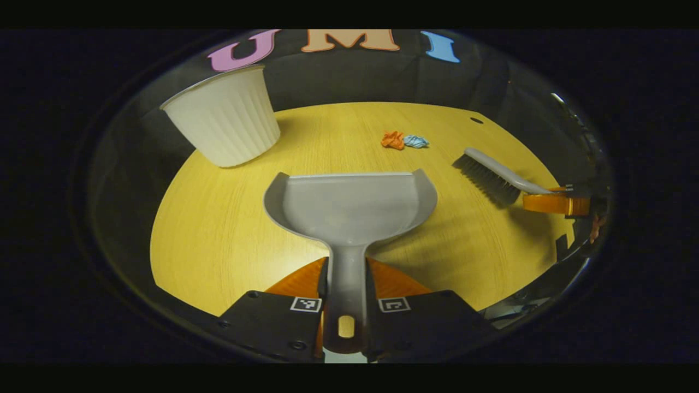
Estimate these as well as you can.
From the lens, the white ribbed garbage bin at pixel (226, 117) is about 21.1 cm away.
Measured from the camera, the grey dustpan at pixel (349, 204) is 22.0 cm away.
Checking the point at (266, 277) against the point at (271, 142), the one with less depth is the point at (266, 277).
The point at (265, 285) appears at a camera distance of 17.1 cm.
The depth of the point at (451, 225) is 20.8 cm.
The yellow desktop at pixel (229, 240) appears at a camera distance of 21.2 cm.
